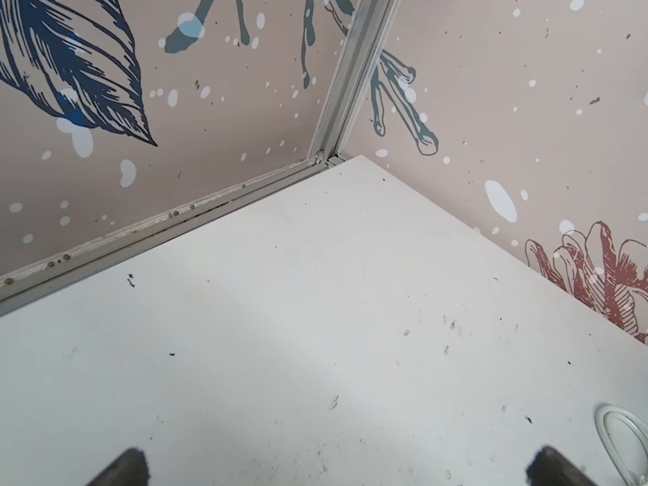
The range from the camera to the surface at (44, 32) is 25.2 centimeters.
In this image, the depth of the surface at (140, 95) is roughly 33.3 centimeters.
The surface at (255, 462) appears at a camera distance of 23.1 centimeters.
